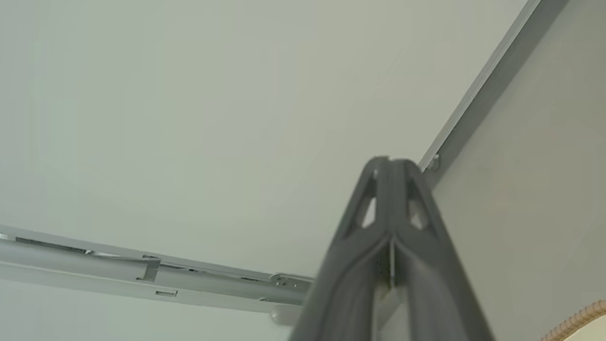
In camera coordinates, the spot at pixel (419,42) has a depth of 0.718 meters.
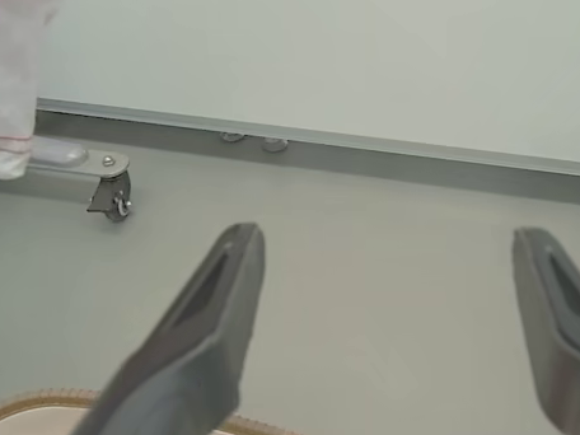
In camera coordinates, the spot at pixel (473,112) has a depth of 0.766 meters.
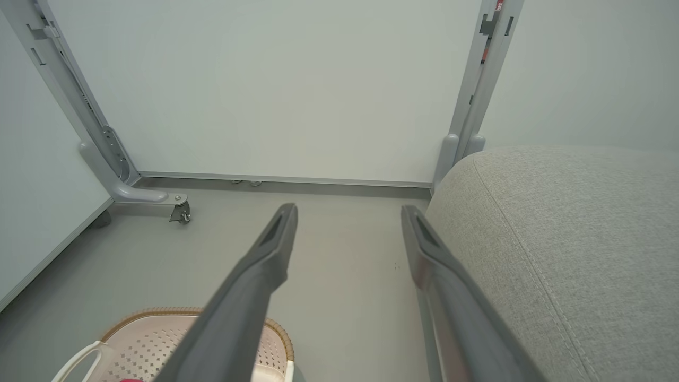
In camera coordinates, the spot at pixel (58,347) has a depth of 0.505 meters.
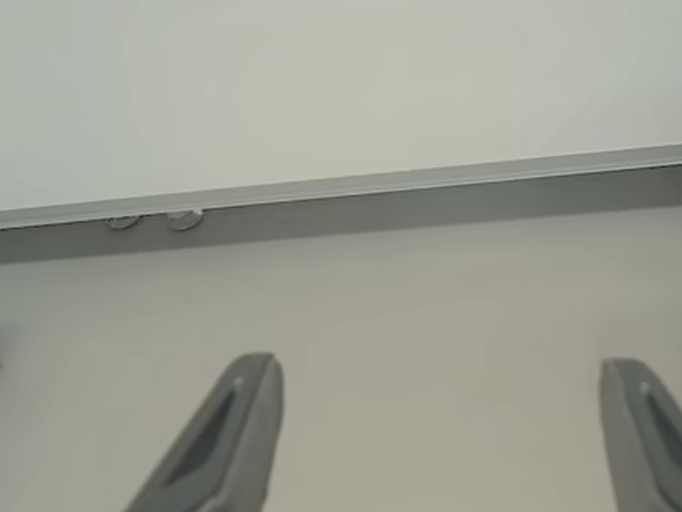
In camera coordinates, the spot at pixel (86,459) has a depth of 0.674 meters.
